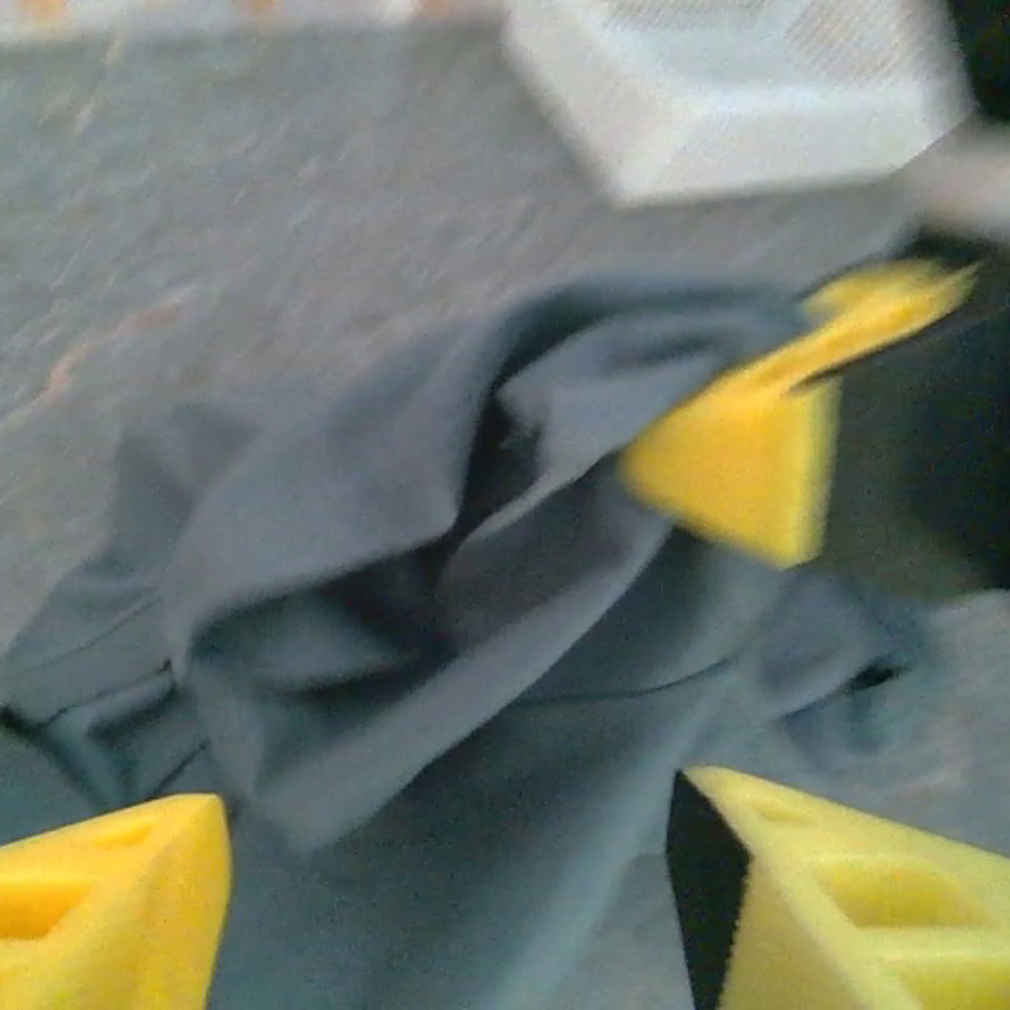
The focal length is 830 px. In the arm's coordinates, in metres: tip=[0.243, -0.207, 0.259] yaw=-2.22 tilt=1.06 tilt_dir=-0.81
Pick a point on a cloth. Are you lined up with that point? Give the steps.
Cloth: at (430, 510)
Where the gripper would land, going straight down: (276, 969)
Error right in the picture ≈ 0.009 m
Error up in the picture ≈ 0.074 m
Picture right, in the arm's axes = (cos(yaw), sin(yaw)) = (cos(-2.22), sin(-2.22)) = (-0.605, -0.797)
Picture up, in the arm's axes = (-sin(yaw), cos(yaw)) = (0.797, -0.605)
Move = error right * picture right + error up * picture up = 0.009 * (-0.605, -0.797) + 0.074 * (0.797, -0.605) = (0.054, -0.052) m
Goal = tip + move = (0.243, -0.207) + (0.054, -0.052) = (0.297, -0.259) m
Distance to move = sqrt(0.054^2 + (-0.052)^2) = 0.075 m
Lined up (within 0.02 m)? 0.075 >= 0.02, so no
